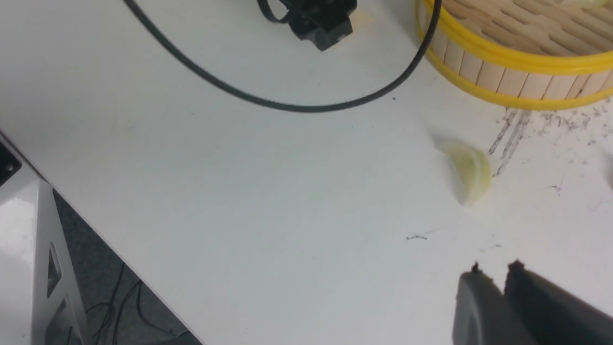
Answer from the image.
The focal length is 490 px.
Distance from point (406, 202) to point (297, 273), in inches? About 4.4in.
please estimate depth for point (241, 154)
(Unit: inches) About 18.7in.
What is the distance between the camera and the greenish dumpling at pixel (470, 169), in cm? About 41.0cm.
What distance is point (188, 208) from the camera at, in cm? About 45.8cm.
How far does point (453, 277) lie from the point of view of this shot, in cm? About 39.5cm.
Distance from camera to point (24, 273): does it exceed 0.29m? Yes.
